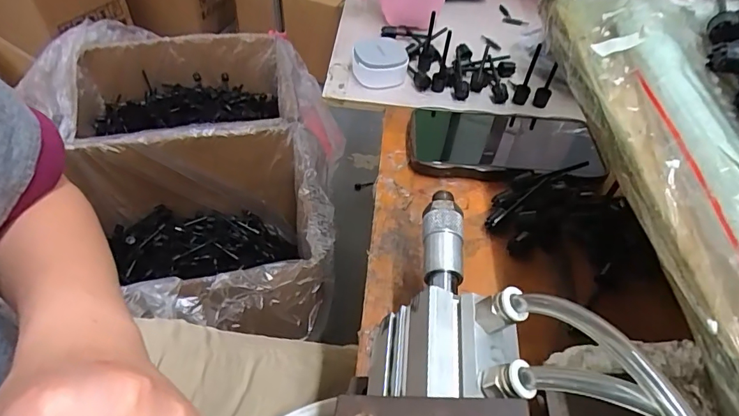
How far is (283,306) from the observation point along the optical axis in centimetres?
62.9

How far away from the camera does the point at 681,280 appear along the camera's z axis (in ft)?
0.556

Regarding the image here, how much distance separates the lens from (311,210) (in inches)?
27.12

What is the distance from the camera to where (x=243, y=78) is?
42.04 inches

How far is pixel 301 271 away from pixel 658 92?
1.592 ft

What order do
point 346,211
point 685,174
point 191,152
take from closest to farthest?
point 685,174
point 191,152
point 346,211

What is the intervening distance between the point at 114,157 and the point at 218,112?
0.855ft

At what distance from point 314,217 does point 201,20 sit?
1.392 meters

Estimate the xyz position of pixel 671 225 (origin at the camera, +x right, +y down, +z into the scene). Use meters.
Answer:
(0.119, 0.007, 0.181)

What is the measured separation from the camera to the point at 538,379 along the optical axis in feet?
0.560

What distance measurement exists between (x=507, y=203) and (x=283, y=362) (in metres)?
0.283

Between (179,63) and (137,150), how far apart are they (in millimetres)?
336

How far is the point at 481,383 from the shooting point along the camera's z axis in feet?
0.595

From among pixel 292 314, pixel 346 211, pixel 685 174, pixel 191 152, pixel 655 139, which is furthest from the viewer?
pixel 346 211

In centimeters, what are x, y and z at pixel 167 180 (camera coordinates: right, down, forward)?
(-37.0, -5.1, 84.2)

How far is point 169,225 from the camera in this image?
34.27 inches

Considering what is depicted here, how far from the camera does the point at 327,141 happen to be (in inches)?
40.19

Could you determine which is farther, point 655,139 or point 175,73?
point 175,73

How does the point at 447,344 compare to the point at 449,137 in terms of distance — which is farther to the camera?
the point at 449,137

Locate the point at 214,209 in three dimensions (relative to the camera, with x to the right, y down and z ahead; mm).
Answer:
(-305, 3, 906)

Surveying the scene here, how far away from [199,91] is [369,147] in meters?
0.565

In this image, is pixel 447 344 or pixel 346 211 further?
pixel 346 211

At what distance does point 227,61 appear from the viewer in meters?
1.046
